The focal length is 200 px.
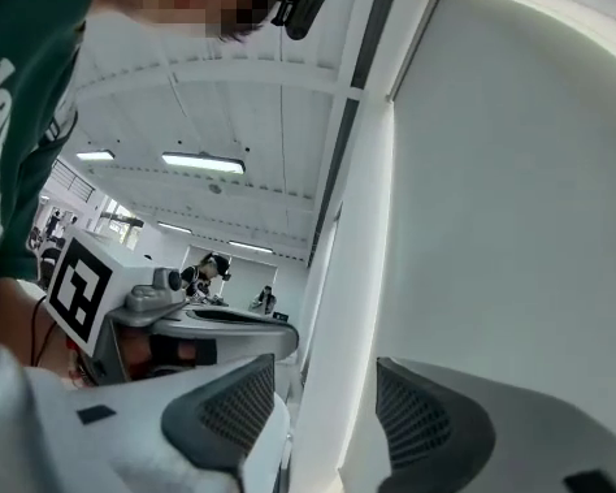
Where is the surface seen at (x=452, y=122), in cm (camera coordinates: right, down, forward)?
(36.5, -32.8, 39.0)

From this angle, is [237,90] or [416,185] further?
[237,90]

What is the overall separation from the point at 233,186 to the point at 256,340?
10.638ft

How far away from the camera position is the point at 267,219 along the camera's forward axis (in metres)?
3.829

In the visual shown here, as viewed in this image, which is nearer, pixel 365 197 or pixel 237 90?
pixel 365 197

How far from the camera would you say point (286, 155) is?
2226 millimetres

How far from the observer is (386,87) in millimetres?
1005

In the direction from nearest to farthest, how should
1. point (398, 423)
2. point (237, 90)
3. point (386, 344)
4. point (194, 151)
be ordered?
point (398, 423), point (386, 344), point (237, 90), point (194, 151)

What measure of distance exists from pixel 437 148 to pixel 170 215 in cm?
539.9

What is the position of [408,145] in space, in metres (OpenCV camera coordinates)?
(0.386, -0.405, 0.674)

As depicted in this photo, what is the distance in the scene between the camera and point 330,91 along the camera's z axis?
4.044 feet

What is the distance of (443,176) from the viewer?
0.412 metres

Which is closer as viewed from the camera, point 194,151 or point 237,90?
point 237,90

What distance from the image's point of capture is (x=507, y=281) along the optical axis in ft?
0.644

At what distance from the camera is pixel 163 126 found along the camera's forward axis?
204.1 centimetres

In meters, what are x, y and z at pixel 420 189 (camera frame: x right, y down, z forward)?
(0.331, -0.175, 0.524)

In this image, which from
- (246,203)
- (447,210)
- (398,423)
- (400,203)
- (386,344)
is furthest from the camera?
(246,203)

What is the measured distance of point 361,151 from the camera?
919mm

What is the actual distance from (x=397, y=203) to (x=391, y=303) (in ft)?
1.232

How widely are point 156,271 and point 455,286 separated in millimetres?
431

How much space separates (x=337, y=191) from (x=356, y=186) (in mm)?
1401

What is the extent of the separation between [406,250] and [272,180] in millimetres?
2507

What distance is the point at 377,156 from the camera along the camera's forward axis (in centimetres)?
87.1
